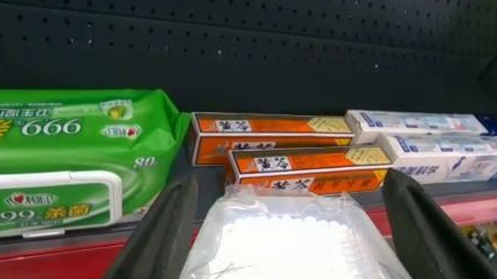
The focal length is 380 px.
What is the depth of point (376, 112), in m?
0.47
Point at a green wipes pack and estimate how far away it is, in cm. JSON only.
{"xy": [25, 162], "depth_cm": 23.7}
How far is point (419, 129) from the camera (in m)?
0.46
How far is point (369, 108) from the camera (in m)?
0.58
